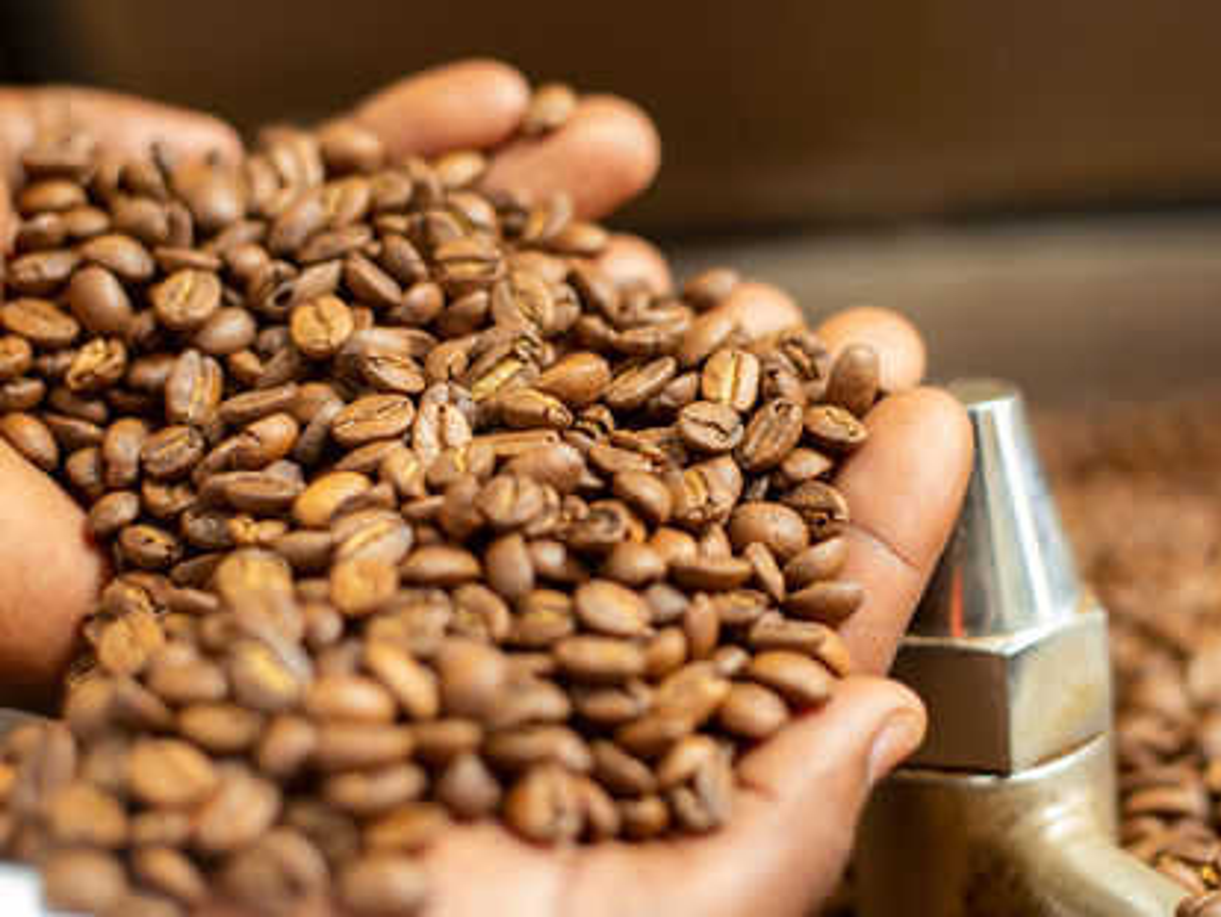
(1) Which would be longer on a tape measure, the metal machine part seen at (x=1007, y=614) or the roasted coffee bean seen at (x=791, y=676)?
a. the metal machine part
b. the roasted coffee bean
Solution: a.
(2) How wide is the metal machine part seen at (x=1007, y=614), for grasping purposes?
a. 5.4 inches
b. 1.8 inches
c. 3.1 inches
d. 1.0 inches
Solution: d.
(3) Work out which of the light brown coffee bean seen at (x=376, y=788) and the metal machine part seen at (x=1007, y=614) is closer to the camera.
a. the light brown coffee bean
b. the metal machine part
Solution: a.
